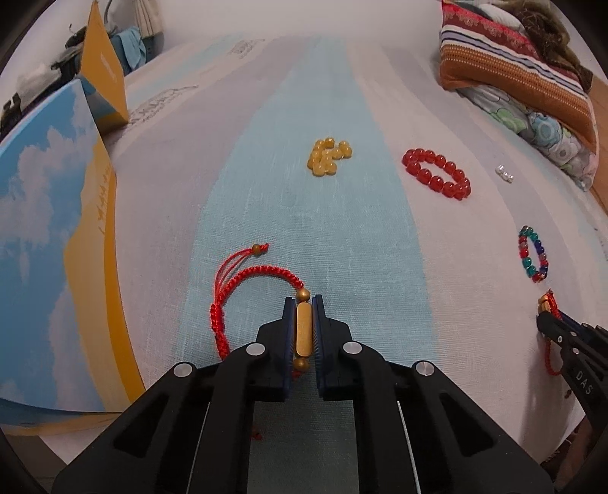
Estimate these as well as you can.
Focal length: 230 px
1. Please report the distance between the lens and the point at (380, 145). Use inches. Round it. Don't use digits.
Nine inches
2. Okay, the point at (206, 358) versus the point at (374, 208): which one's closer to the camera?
The point at (206, 358)
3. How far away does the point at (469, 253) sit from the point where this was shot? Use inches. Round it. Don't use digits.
Six inches
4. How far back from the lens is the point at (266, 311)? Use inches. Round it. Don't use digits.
Five inches
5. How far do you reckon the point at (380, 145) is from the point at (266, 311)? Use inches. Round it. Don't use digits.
Eight inches
